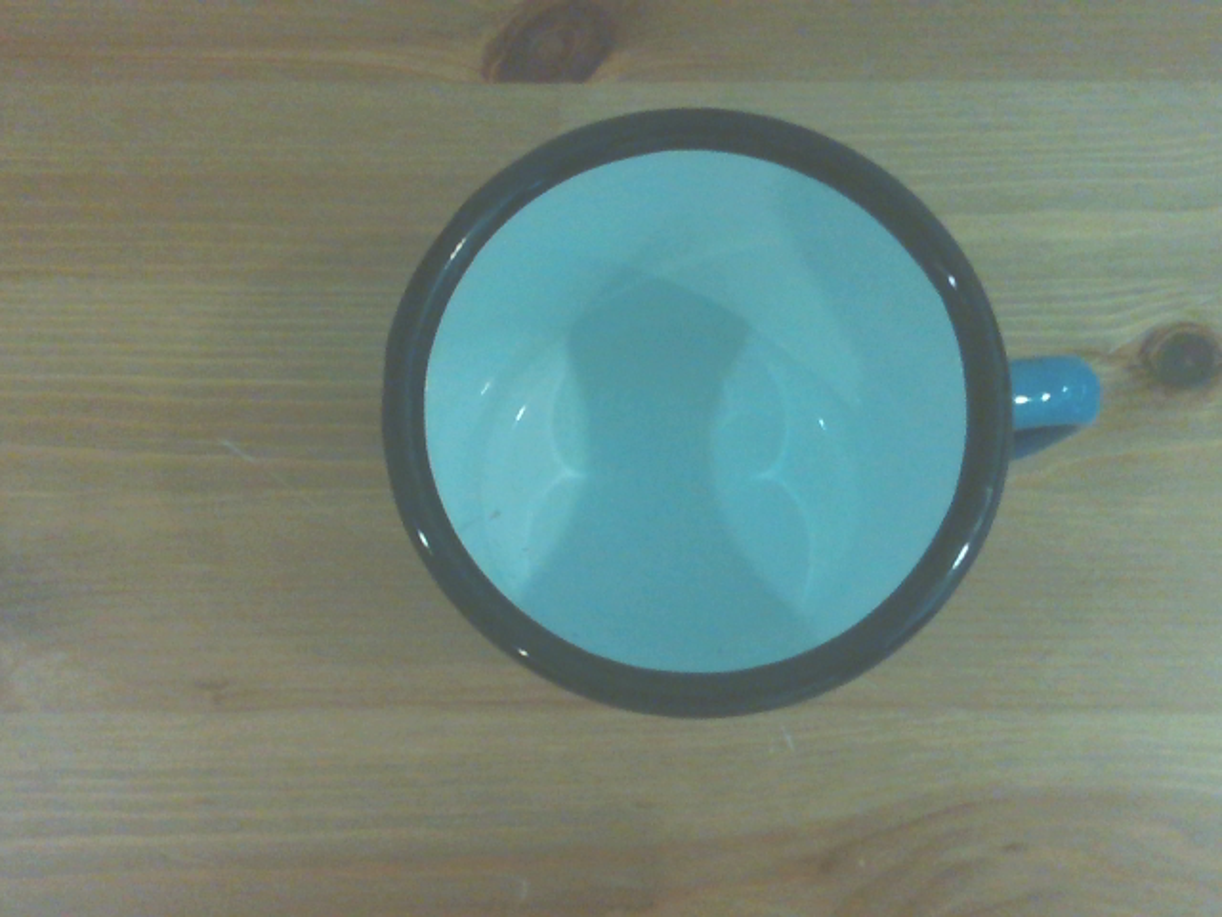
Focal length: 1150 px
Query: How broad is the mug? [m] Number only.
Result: 0.089
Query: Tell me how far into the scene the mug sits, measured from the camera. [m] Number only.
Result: 0.244
